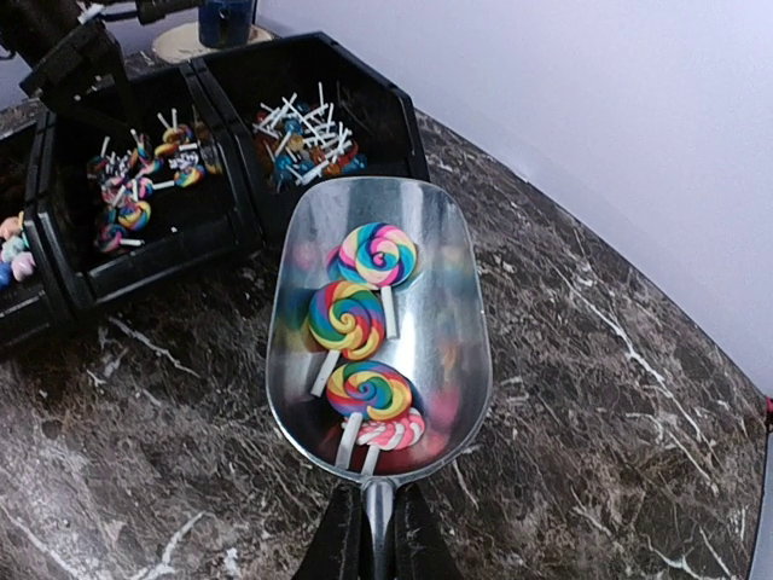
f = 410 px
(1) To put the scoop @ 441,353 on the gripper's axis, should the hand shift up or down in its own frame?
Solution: Up.
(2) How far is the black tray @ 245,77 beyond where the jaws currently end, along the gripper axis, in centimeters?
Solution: 29.2 centimeters.
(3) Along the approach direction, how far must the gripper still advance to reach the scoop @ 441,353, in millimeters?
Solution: 32 millimeters.
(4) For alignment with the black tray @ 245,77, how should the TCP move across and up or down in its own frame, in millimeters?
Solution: Left by 111 millimeters, then up by 117 millimeters.
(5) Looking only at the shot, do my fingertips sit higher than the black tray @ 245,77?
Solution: No.
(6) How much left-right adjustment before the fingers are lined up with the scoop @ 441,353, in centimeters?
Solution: Right by 1.8 centimeters.
